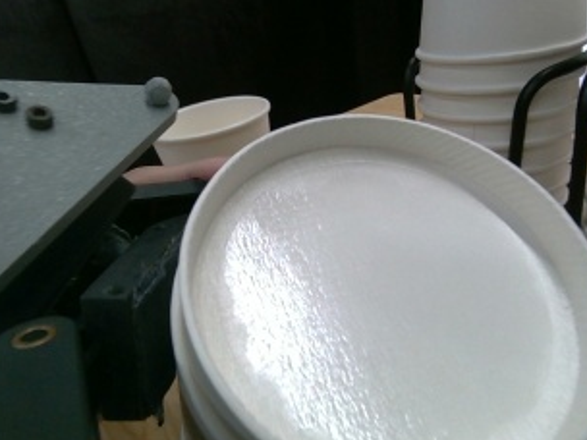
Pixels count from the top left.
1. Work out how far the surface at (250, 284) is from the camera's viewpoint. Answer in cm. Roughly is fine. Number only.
7
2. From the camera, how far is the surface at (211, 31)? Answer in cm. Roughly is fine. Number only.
116
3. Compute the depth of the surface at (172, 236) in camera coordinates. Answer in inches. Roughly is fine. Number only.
3
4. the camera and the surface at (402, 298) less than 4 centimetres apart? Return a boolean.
False
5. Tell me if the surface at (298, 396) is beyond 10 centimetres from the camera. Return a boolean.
False
